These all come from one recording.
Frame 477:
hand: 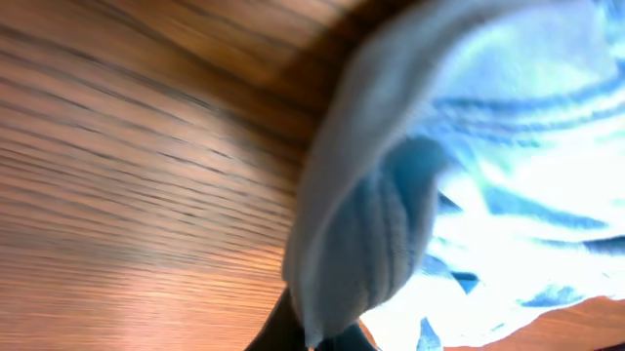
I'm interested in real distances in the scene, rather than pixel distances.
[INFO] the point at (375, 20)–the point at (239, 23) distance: 28 mm
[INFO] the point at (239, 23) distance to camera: 62 mm
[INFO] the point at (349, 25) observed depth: 65 mm
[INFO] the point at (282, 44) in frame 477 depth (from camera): 66 mm
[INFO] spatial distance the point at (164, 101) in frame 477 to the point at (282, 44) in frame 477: 29 mm
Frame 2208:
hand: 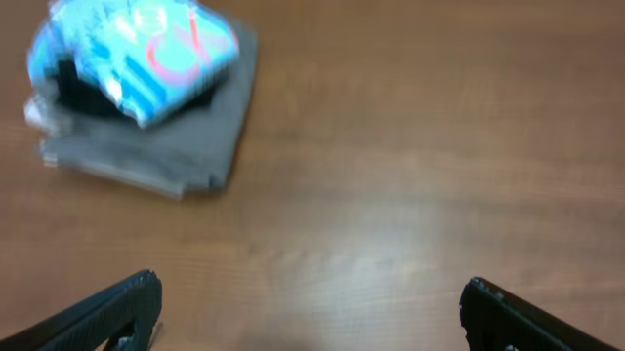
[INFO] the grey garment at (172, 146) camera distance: 384 mm
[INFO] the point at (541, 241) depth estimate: 418 mm
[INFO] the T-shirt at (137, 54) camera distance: 351 mm
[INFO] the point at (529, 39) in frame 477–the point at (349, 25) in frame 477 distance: 41 mm
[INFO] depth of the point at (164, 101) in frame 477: 70 mm
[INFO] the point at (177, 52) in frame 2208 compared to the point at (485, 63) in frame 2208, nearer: The point at (177, 52) in frame 2208
